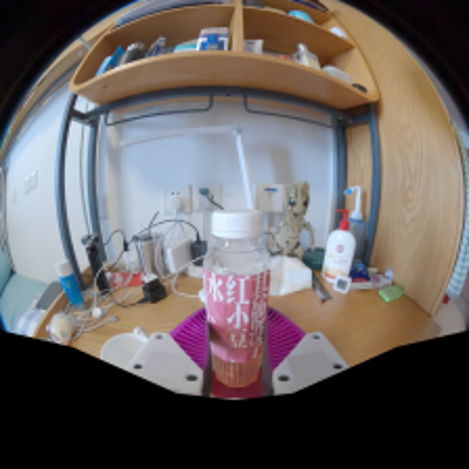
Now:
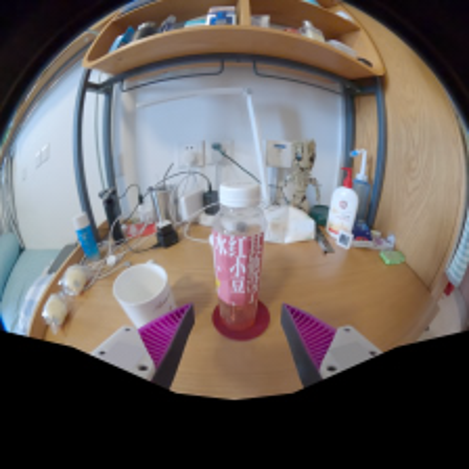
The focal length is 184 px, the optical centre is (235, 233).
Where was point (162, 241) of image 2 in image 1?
[149, 297]
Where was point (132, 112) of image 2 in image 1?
[117, 149]
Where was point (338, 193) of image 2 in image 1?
[333, 237]
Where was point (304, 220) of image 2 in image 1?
[300, 270]
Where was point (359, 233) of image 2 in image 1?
[356, 274]
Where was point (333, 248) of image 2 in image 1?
[331, 294]
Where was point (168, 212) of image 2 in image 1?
[154, 265]
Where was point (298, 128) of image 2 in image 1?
[288, 169]
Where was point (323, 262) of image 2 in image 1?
[322, 312]
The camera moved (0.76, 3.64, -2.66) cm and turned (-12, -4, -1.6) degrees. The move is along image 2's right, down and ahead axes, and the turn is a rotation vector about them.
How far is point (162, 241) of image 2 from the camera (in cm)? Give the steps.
In image 1: (149, 297)
Lens distortion: too large to triangulate
Estimated depth ≈ 40.8 cm
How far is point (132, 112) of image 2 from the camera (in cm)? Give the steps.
In image 1: (117, 149)
Lens distortion: too large to triangulate
Estimated depth ≈ 42.2 cm
